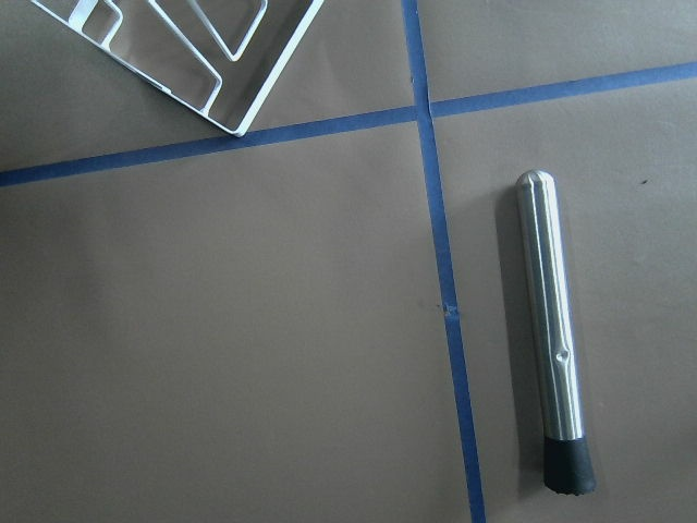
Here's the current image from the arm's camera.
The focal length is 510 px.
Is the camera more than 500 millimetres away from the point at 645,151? no
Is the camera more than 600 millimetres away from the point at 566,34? no
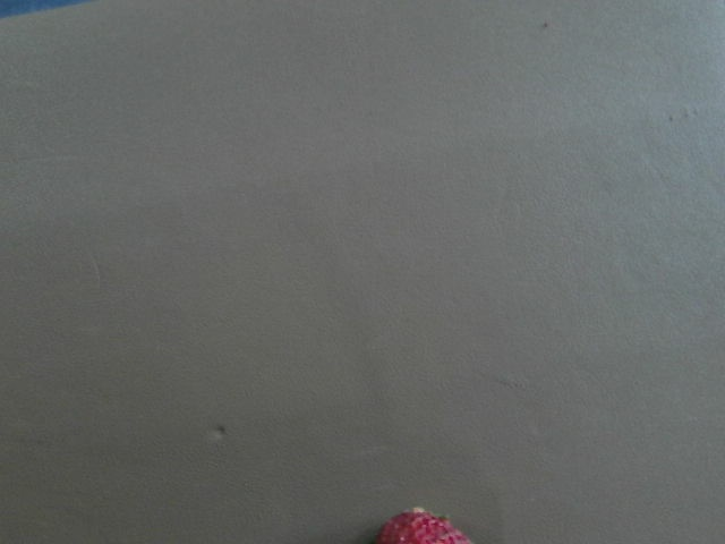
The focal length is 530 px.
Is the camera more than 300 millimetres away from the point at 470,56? no
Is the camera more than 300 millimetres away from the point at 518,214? no
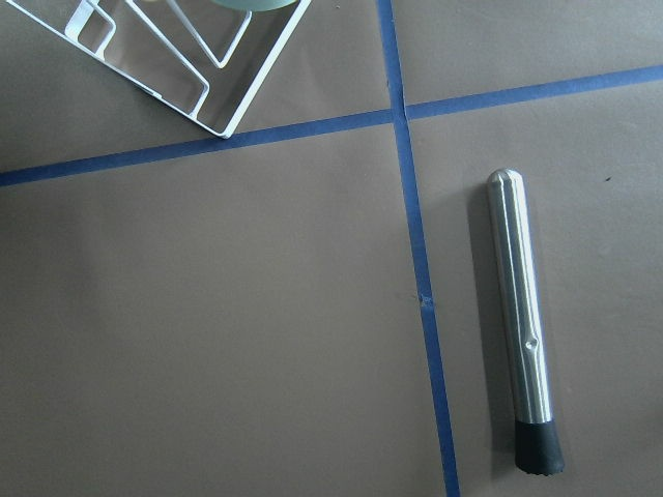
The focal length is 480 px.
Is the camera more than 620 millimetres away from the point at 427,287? no
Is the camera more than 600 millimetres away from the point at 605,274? no
